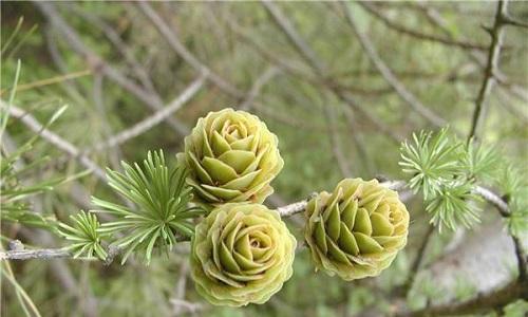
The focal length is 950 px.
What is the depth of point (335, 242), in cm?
23.5
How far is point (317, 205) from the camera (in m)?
0.239
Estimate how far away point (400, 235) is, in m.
0.235
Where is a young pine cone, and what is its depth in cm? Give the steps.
Pixel: (241, 255)
Endpoints: (200, 293), (280, 218)
Apparent span = √((280 − 200)² + (293 − 218)²) = 110 px
Real span ≈ 2.6 cm
Distance = focal length × real span ÷ apparent span = 950 × 2.6 ÷ 110 = 22.5 cm
